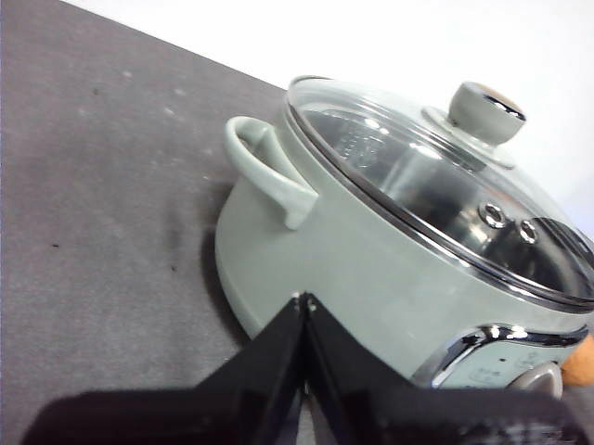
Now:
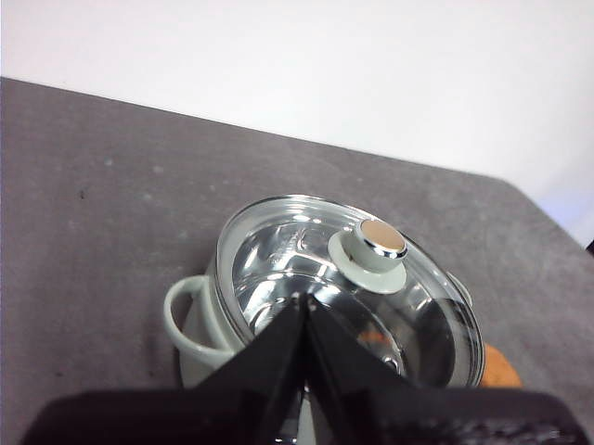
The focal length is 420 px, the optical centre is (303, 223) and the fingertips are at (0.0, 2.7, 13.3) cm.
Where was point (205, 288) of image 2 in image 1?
[273, 134]
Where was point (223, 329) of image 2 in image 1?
[303, 169]
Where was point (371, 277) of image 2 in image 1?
[480, 145]
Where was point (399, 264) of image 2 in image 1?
[516, 134]
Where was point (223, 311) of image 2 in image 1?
[305, 147]
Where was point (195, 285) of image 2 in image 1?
[256, 131]
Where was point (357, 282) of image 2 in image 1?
[465, 148]
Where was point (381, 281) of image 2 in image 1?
[490, 152]
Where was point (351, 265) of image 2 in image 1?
[456, 130]
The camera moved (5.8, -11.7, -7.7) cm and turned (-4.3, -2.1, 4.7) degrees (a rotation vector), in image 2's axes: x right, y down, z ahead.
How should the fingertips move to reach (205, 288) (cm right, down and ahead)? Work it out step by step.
Match in image 1: (273, 134)
Lens distortion: small
With the camera's turn undone = (273, 134) rotated by (4.3, 2.1, -4.7) degrees = (279, 103)
Parallax in y = 103 - 288 = -185 px
Pixels from centre = 103 - 223 = -120 px
Depth = (focal length · move down - pixels from centre · move ahead) / parallax = (420 · (-11.7) - (-120) · (-7.7)) / (-185) = (-4914 - 924) / (-185) = -5838 / (-185) = 31.6 cm
Right of the camera = (x - centre x) · depth / focal length = (205 - 303) · 31.6 / 420 = -7.4 cm
Down from the camera = (y - centre y) · depth / focal length = (288 - 223) · 31.6 / 420 = 4.9 cm
From the fingertips = (right, down, depth) - fingertips = (-7.4, 4.9, 31.6) - (0.0, 2.7, 13.3) = (-7.4, 2.2, 18.3) cm
Between the fingers? no
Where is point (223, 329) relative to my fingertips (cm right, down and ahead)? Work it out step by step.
Match in image 1: (303, 169)
Lens distortion: small
With the camera's turn undone = (303, 169) rotated by (4.3, 2.1, -4.7) degrees = (313, 136)
Parallax in y = 136 - 329 = -193 px
Pixels from centre = 136 - 223 = -87 px
Depth = (focal length · move down - pixels from centre · move ahead) / parallax = (420 · (-11.7) - (-87) · (-7.7)) / (-193) = (-4914 - 669.9) / (-193) = -5583.9 / (-193) = 28.9 cm
Right of the camera = (x - centre x) · depth / focal length = (223 - 303) · 28.9 / 420 = -5.5 cm
Down from the camera = (y - centre y) · depth / focal length = (329 - 223) · 28.9 / 420 = 7.3 cm
From the fingertips = (right, down, depth) - fingertips = (-5.5, 7.3, 28.9) - (0.0, 2.7, 13.3) = (-5.5, 4.6, 15.6) cm
Between the fingers? no
